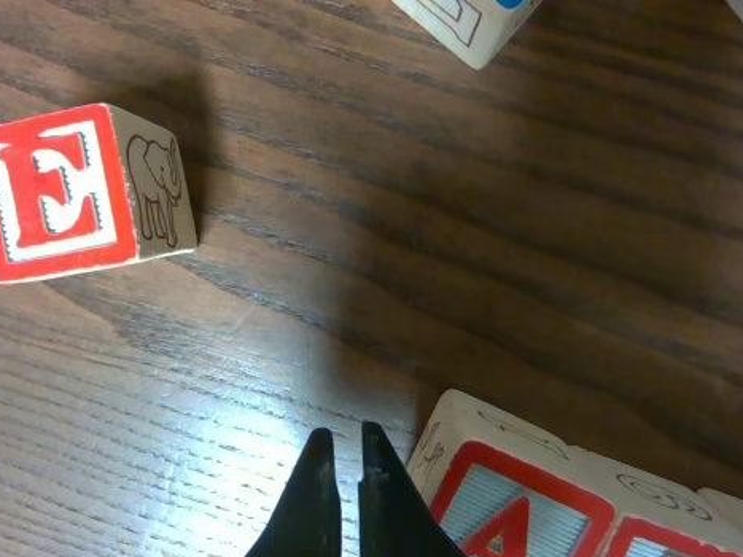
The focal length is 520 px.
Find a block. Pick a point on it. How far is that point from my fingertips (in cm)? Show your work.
Where the fingertips would meet: at (332, 473), depth ≈ 9.5 cm
Block: at (75, 169), depth ≈ 9.3 cm
Forward = object depth - fingertip depth = 9.3 - 9.5 = -0.2 cm
Right of the fingertips ≈ -4.6 cm
Down from the fingertips ≈ -5.6 cm
Straight-line distance = √(forward² + right² + down²) = √((-0.2)² + (-4.6)² + (-5.6)²) = 7.2 cm
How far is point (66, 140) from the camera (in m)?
0.09
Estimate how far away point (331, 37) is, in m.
0.12
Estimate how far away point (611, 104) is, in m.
0.11
